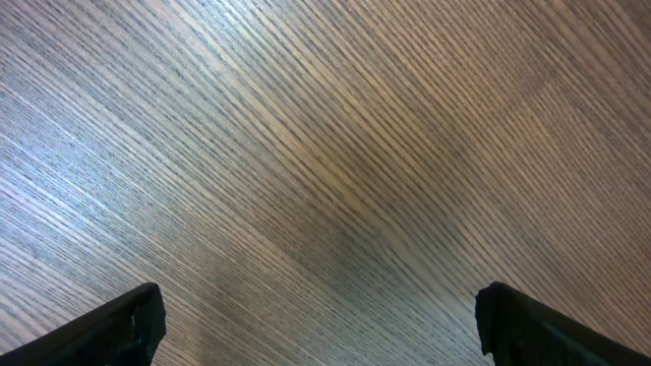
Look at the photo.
Can you tell how far point column 204, row 230 is from the camera?
Options: 20.8 cm | 13.6 cm | 31.7 cm
-> 13.6 cm
Distance of point column 489, row 257 from the lens?
Options: 4.9 cm | 14.7 cm | 25.4 cm | 8.5 cm
-> 14.7 cm
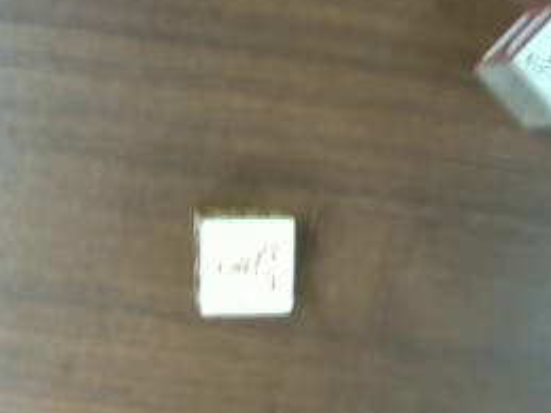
Can you tell how far point column 215, row 62 is from the camera?
Options: 39.5 cm | 24.0 cm
-> 24.0 cm
Distance of point column 245, row 350 from the lens?
Options: 25.0 cm | 12.6 cm
-> 25.0 cm
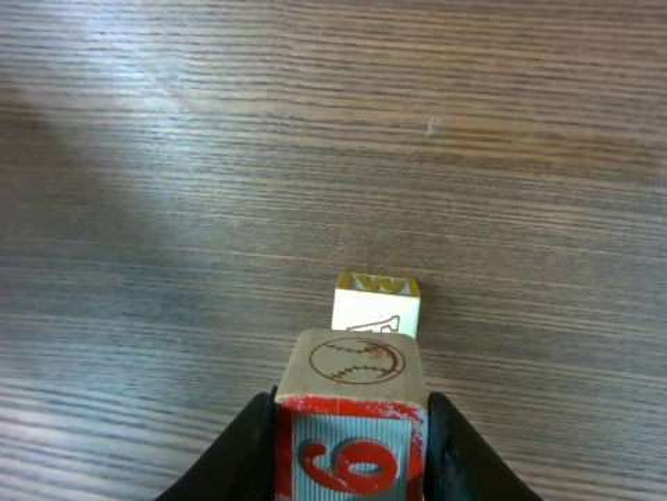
Can you tell how far point column 193, row 141 is from the camera?
Options: 18.5 cm | 35.3 cm
-> 18.5 cm
Distance of point column 289, row 25 from the lens?
Options: 24.7 cm | 17.3 cm | 12.2 cm
-> 17.3 cm
